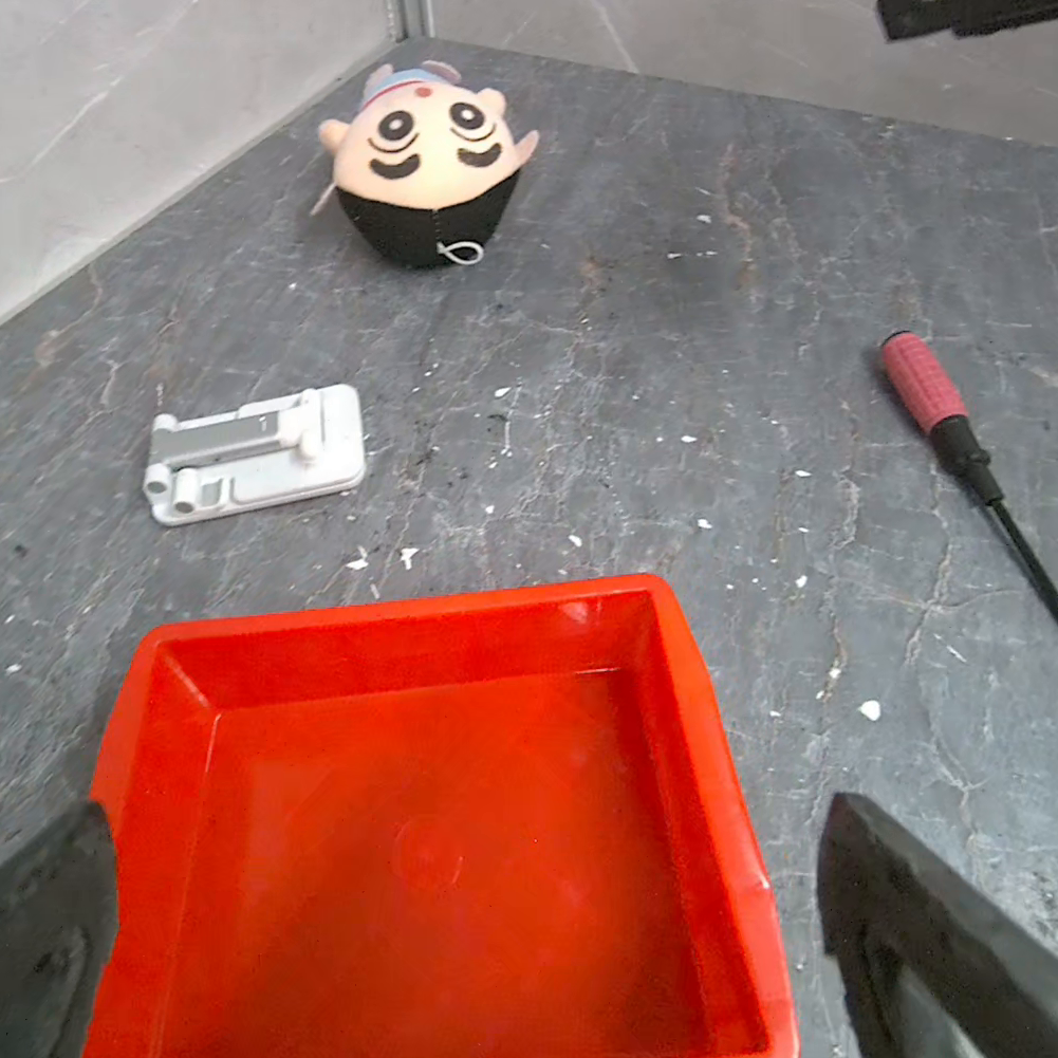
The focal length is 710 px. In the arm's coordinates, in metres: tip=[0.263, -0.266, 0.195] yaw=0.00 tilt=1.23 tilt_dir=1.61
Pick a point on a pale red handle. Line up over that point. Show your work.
Pale red handle: pixel (916, 376)
Spot straight below the gripper: (535, 1042)
Gap right in the image ≈ 0.219 m
Gap up in the image ≈ 0.249 m
Image right, in the arm's axes = (cos(yaw), sin(yaw)) = (cos(0.00), sin(0.00)) = (1.000, 0.000)
Image up, in the arm's axes = (-sin(yaw), cos(yaw)) = (0.000, 1.000)
Move = gap right * image right + gap up * image up = 0.219 * (1.000, 0.000) + 0.249 * (0.000, 1.000) = (0.219, 0.249) m
New position = tip + move = (0.263, -0.266) + (0.219, 0.249) = (0.482, -0.017) m
Length of the move = sqrt(0.219^2 + 0.249^2) = 0.332 m
Already lined up (within 0.02 m)? 0.332 >= 0.02, so no
